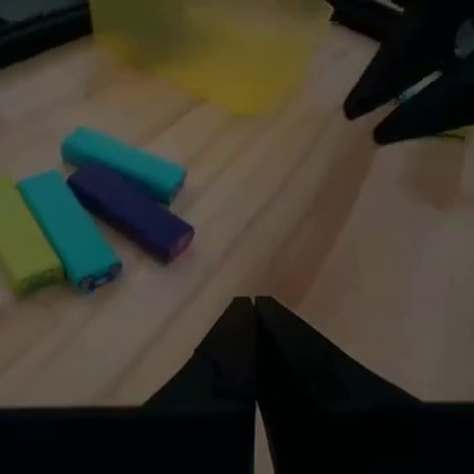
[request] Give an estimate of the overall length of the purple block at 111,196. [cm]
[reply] 8 cm
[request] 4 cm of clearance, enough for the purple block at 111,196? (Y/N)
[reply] Y
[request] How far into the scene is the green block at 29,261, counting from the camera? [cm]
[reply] 20 cm
